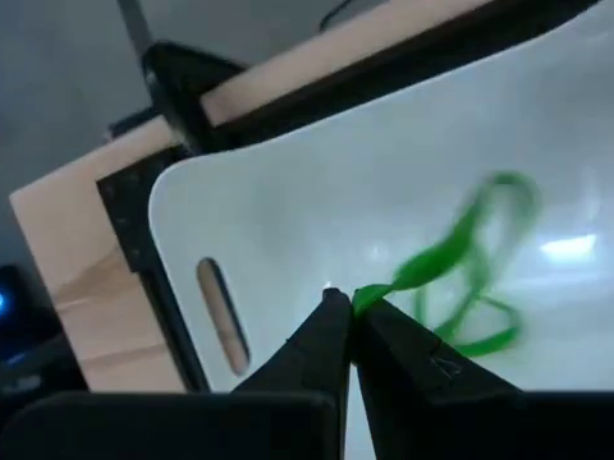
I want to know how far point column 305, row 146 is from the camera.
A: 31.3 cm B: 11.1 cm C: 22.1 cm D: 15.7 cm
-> C
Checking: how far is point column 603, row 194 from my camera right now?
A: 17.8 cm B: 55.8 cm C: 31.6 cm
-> A
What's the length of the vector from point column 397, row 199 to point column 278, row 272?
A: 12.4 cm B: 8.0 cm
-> B
